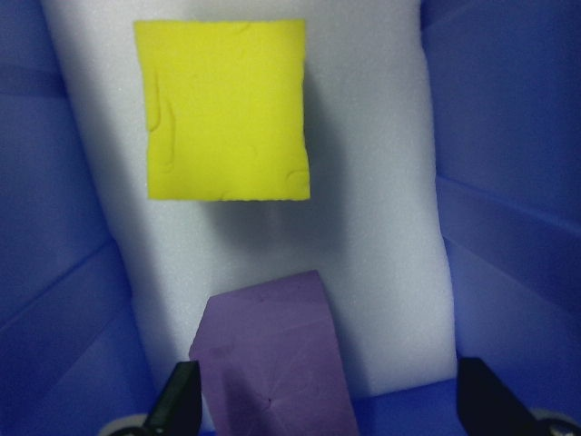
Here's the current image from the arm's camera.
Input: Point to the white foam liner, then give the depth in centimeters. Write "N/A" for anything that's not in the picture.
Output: x=381, y=228, 22.0 centimetres
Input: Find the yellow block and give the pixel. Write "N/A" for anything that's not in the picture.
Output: x=228, y=109
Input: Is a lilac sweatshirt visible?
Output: No.
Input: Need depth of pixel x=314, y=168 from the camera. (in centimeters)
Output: Its depth is about 21.2 centimetres.
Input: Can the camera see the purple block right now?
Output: Yes.
